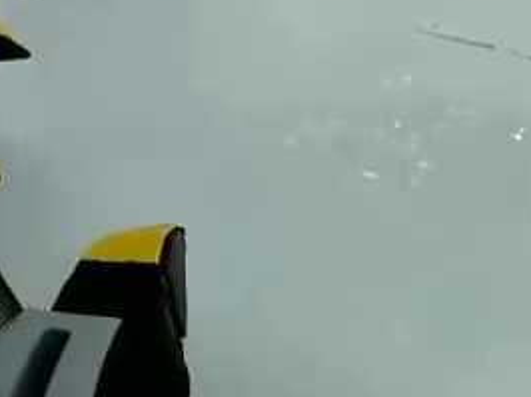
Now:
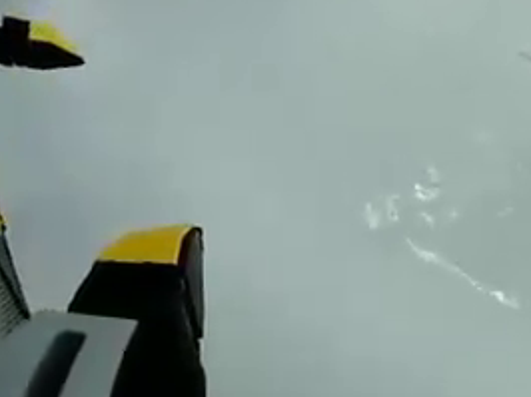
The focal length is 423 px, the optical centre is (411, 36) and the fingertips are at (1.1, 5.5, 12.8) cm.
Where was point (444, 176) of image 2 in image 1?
[367, 135]
